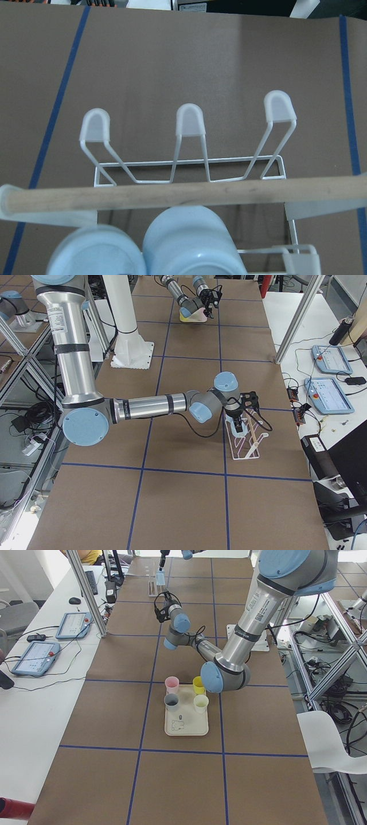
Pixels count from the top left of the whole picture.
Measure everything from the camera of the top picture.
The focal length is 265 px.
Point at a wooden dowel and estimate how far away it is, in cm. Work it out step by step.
Pixel: (172, 192)
Edge pixels: (185, 183), (186, 204)
Span in pixels = √((186 - 185)² + (204 - 183)²) = 21 px
Actual span ≈ 1.2 cm
Distance from the camera = focal length · actual span / span in pixels = 265 · 1.2 / 21 = 15.1 cm
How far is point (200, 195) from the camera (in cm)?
15.0
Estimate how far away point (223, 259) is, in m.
0.150
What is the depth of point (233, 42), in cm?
39.7
